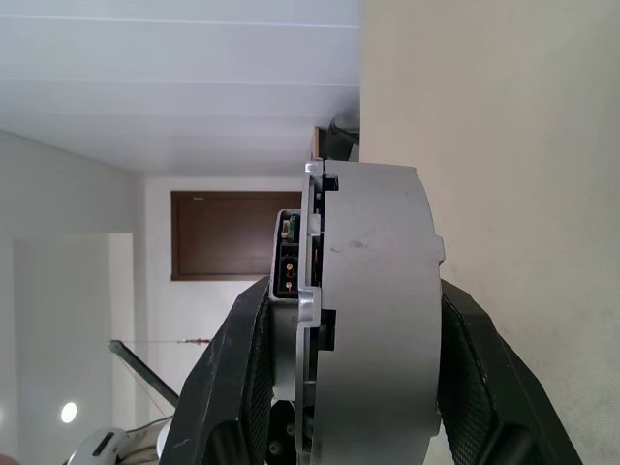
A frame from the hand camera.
**At what distance from the camera does the lid seen at (307, 319) appear in inches?**
2.9

**Does the camera see the spot at pixel (534, 419) at a greater distance than the spot at pixel (284, 299)?**
No

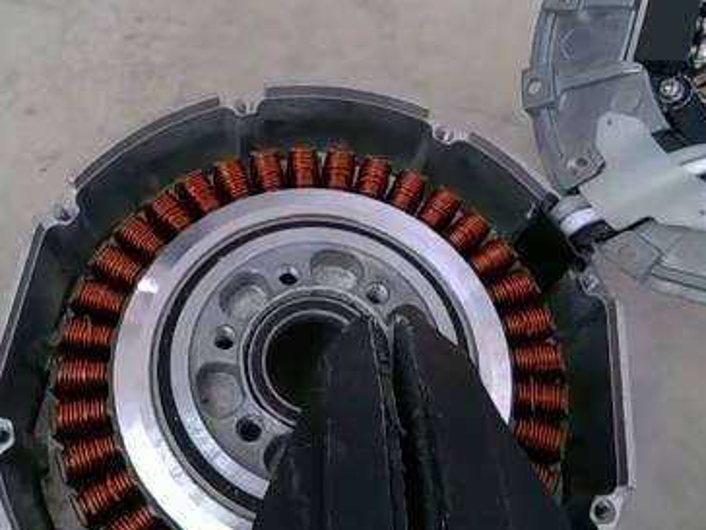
**At what distance from the camera does the spot at pixel (353, 216) appear in inches?**
4.7

**Does the camera see the spot at pixel (650, 88) at a greater distance than the spot at pixel (489, 88)?**
No

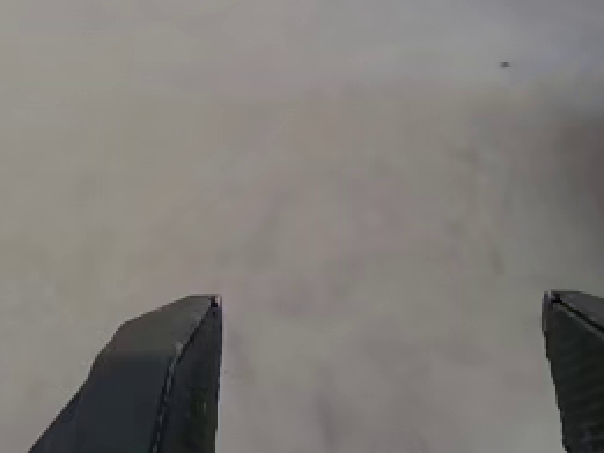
**At what distance from the camera does the spot at pixel (406, 220) appear in inches?**
6.7

**Does the camera see the spot at pixel (248, 209) at a greater distance than the spot at pixel (420, 42)?**
No

